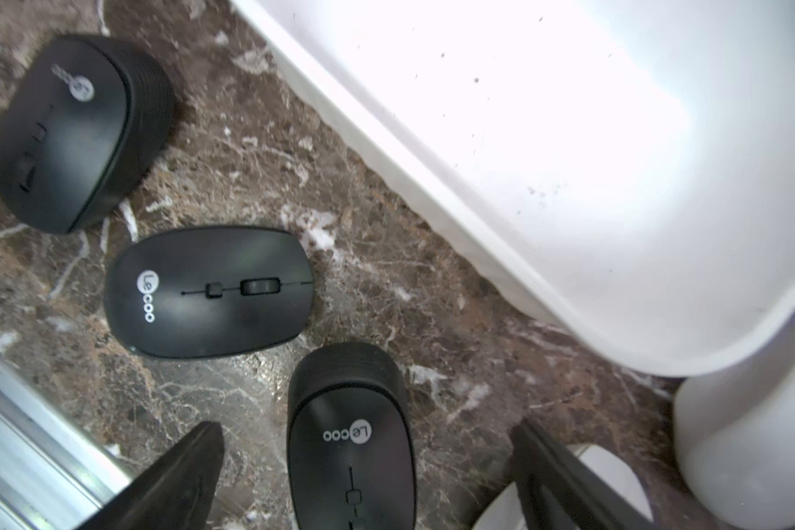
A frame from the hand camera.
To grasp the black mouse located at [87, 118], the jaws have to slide left.
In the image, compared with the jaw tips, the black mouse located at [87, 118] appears higher.
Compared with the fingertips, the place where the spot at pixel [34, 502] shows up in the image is lower.
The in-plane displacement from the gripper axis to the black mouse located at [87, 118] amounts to 0.126 m left and 0.084 m up.
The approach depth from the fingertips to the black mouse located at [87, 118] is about 0.086 m.
